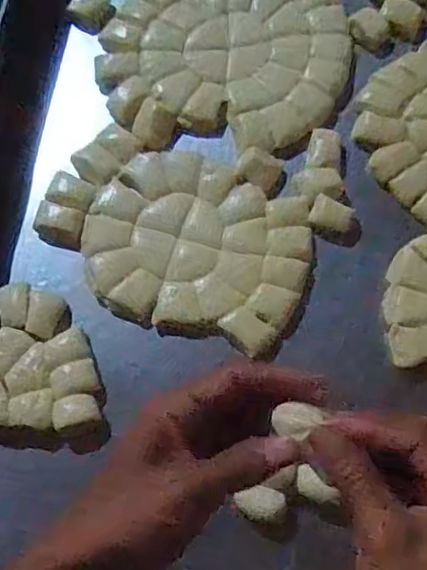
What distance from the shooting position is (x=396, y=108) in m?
0.581

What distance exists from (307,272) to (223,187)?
0.361 ft

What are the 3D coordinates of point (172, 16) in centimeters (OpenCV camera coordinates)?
(-3.9, -25.9, 61.4)

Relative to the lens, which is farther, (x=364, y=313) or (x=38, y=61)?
(x=38, y=61)

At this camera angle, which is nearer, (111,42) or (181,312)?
(181,312)

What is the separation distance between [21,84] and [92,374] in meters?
0.283

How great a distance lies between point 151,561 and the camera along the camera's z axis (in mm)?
309

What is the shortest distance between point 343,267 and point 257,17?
265mm

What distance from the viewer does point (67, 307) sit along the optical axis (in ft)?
1.774

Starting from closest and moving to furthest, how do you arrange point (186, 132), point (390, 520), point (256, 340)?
point (390, 520) < point (256, 340) < point (186, 132)

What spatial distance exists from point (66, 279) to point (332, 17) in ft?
1.193

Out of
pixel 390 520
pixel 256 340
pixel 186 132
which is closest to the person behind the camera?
pixel 390 520

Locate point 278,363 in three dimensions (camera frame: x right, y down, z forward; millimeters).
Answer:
(58, 70, 528)

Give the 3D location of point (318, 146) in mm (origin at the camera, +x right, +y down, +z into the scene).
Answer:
(100, -130, 580)

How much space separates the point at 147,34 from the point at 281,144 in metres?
0.166

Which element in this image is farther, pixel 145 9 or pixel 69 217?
pixel 145 9

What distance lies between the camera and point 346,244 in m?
0.560

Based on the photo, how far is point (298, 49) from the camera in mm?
605

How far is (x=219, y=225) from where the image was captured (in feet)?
1.817

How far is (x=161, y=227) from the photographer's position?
556mm

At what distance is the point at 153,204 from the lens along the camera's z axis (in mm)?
561

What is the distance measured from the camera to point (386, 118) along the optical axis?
0.581m

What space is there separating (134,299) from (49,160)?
0.157 meters
